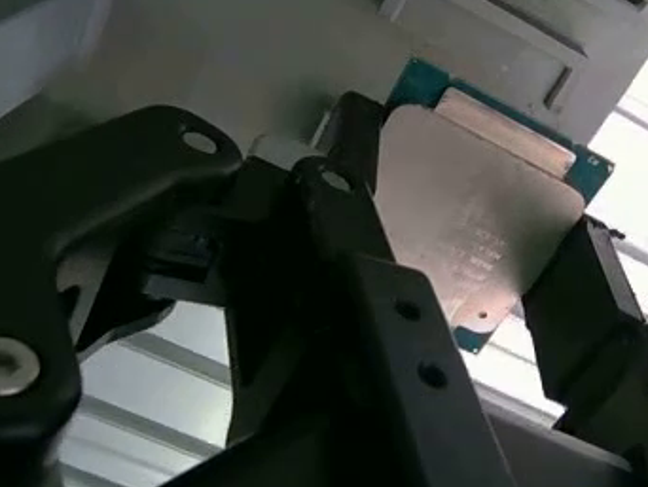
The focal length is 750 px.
Which is nearer to the camera, would you say: the surface at 417,218 or the surface at 169,277? The surface at 169,277 is closest.
From where this photo was taken, how far away is the surface at 294,10? About 21.1 centimetres.
For my depth test, please say which of the surface at 520,395 and the surface at 624,116 is the farther object. The surface at 520,395 sits farther back.
Quick one: depth of the surface at 645,465? I'd say 8.9 centimetres.
Distance of the surface at 366,370 from the lens? Depth: 7.7 centimetres.
Estimate how far the surface at 169,277 lies from the surface at 520,395 in the physical scene. The distance is about 20.4 centimetres.
